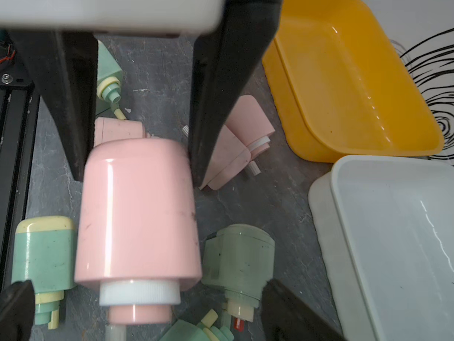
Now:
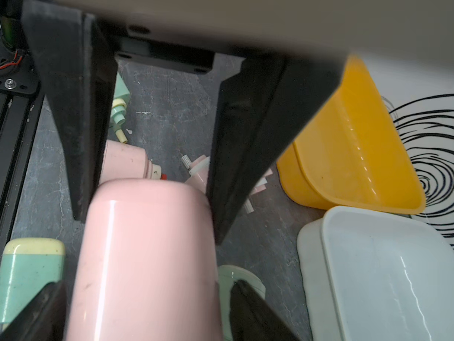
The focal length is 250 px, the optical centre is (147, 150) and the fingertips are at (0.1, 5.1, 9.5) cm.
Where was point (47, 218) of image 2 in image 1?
[57, 201]
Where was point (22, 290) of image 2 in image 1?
[36, 264]
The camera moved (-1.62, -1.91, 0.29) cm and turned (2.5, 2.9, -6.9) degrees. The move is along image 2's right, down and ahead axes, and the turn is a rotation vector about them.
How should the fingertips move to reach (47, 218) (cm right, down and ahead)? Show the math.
Match in image 1: (57, 201)
Lens distortion: small, but non-square pixels can throw off triangulation
Estimated depth ~ 31.8 cm
Right of the camera ~ -12.6 cm
Down from the camera ~ 8.1 cm
Offset = (right, down, depth) - fingertips = (-12.6, 8.1, 31.8) - (0.1, 5.1, 9.5) = (-12.7, 3.0, 22.3) cm
Would the fingertips close on that exact spot? no
